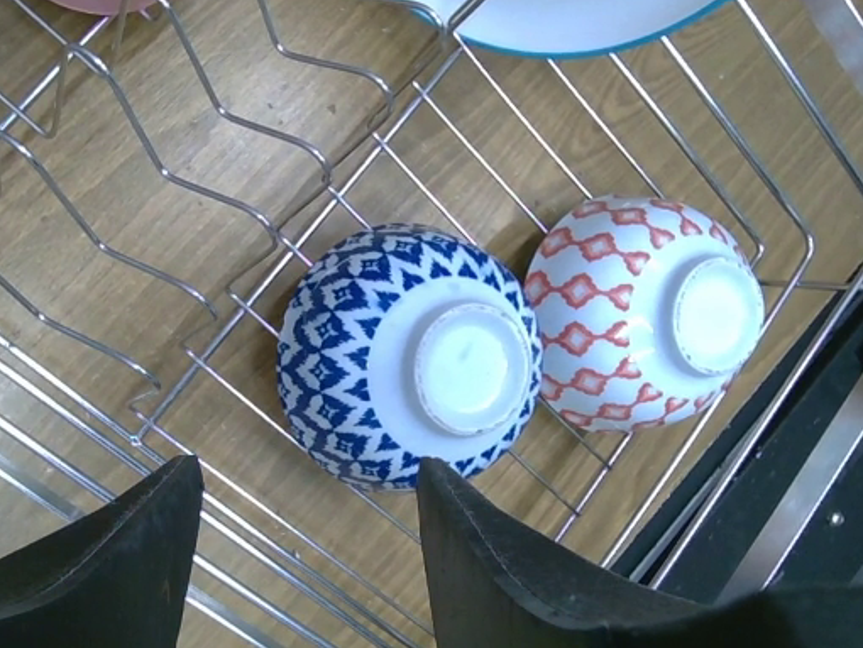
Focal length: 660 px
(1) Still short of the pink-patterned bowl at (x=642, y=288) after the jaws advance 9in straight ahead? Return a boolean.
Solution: False
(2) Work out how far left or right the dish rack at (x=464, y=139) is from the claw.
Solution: Right by 2.7in.
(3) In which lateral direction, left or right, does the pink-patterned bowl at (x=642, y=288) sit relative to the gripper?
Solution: Right.
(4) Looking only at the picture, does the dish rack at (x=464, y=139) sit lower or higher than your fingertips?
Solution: Higher.
